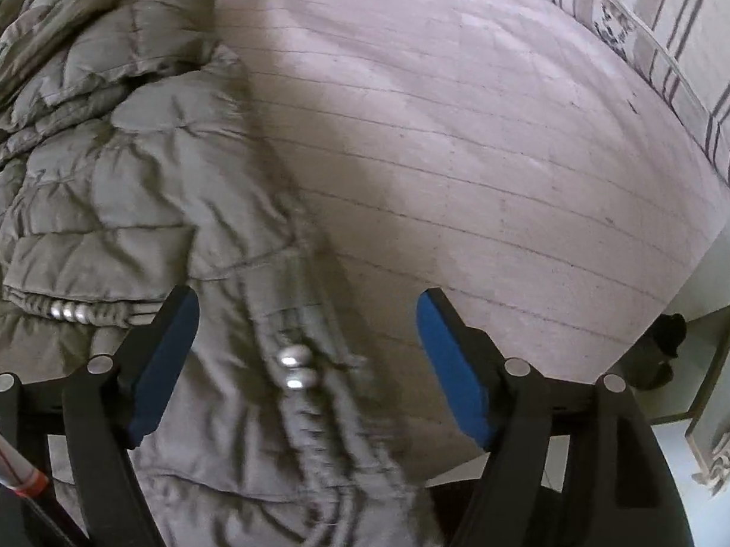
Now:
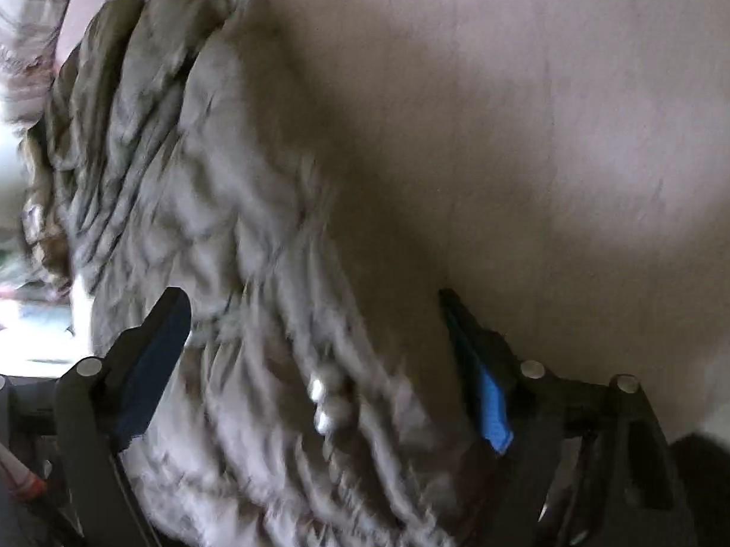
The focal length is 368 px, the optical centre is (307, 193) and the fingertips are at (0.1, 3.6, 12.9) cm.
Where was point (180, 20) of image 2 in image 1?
[169, 38]
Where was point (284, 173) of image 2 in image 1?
[280, 210]
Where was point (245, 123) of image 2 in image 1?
[249, 160]
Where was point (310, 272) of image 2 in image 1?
[290, 281]
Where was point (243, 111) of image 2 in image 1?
[248, 150]
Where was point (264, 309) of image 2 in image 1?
[225, 301]
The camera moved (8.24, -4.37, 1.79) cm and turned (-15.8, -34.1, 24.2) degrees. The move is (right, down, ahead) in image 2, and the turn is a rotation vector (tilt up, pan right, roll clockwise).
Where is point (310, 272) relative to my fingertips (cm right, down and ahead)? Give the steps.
Same point in image 1: (290, 281)
Lens distortion: small
With the camera's turn undone = (290, 281) rotated by (15.8, 34.1, -24.2) degrees = (547, 131)
Disparity in x = 547 − 310 = 237 px
Pixels from centre = 547 − 307 = 240 px
Depth = (focal length × move right − pixels from centre × move ahead) / disparity = (368 × 8.24 − 240 × 1.79) / 237 = (3032.32 − 429.6) / 237 = 2602.72 / 237 = 11.0 cm
Right of the camera = (x − centre x) × depth / focal length = (310 − 307) × 11.0 / 368 = 0.1 cm
Down from the camera = (y − centre y) × depth / focal length = (272 − 193) × 11.0 / 368 = 2.4 cm
From the fingertips = (right, down, depth) − fingertips = (0.1, 2.4, 11.0) − (0.1, 3.6, 12.9) = (0.0, -1.2, -1.9) cm
Is that point where the fingertips would close? maybe
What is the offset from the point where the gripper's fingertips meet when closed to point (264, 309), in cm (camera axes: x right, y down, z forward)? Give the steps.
Same point in image 1: (225, 301)
Lens distortion: small
With the camera's turn undone = (225, 301) rotated by (15.8, 34.1, -24.2) degrees = (478, 177)
Disparity in x = 478 − 264 = 214 px
Pixels from centre = 478 − 307 = 171 px
Depth = (focal length × move right − pixels from centre × move ahead) / disparity = (368 × 8.24 − 171 × 1.79) / 214 = (3032.32 − 306.09) / 214 = 2726.23 / 214 = 12.7 cm
Right of the camera ≈ -1.5 cm
Down from the camera ≈ 4.2 cm
From the fingertips = (right, down, depth) − fingertips = (-1.5, 4.2, 12.7) − (0.1, 3.6, 12.9) = (-1.6, 0.6, -0.2) cm
Is that point where the fingertips would close? yes
